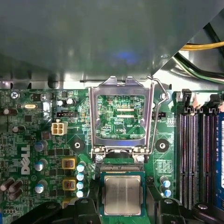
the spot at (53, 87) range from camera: 16.8 centimetres
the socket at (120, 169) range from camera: 15.7 centimetres
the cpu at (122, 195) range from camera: 15.0 centimetres
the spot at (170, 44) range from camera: 8.1 centimetres
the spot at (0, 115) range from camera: 15.5 centimetres
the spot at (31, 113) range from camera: 16.4 centimetres
